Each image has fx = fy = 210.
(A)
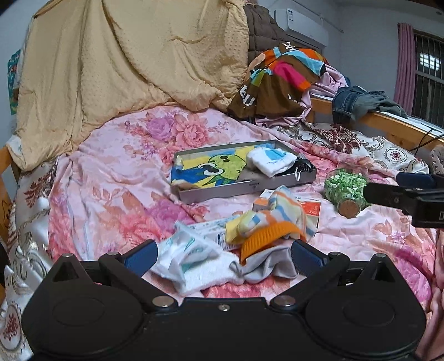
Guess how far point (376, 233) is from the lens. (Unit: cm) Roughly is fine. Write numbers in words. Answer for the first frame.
thirty-three centimetres
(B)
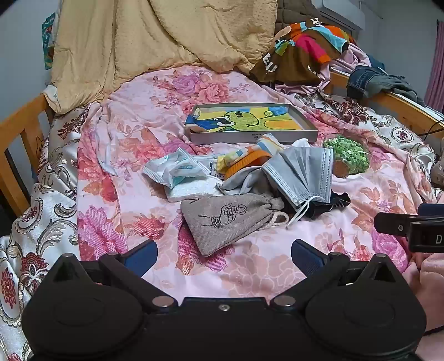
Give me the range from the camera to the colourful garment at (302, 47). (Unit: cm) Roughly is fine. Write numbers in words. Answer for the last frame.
sixty-eight centimetres
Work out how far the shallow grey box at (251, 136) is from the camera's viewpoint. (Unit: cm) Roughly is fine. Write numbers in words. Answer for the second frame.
fifty-one centimetres
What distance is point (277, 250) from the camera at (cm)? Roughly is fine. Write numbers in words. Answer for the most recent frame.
twenty-four centimetres
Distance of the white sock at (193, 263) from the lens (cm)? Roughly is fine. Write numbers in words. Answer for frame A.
twenty-six centimetres
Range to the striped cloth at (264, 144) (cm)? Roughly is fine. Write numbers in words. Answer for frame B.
thirty-six centimetres
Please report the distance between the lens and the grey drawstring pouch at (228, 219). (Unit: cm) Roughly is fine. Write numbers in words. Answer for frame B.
twenty-six centimetres
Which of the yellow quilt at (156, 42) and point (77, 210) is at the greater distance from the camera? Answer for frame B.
the yellow quilt at (156, 42)
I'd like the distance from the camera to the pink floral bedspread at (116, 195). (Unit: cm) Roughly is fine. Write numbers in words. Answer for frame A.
thirty-four centimetres
